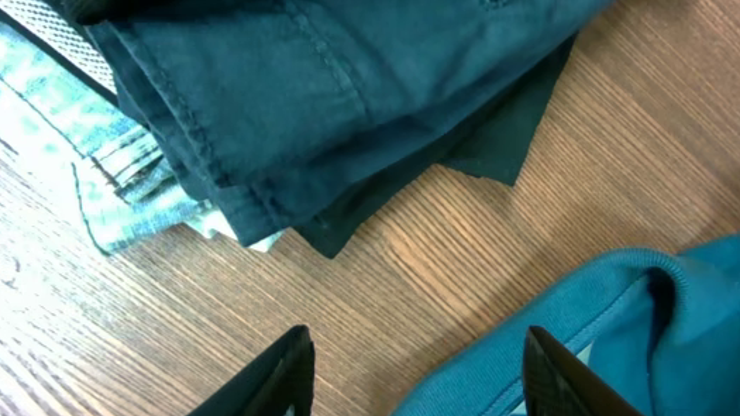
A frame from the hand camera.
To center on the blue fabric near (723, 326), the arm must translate right.
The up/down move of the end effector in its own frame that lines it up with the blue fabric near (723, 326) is 7.2 centimetres down.
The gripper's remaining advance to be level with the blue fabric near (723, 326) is 8.3 centimetres.
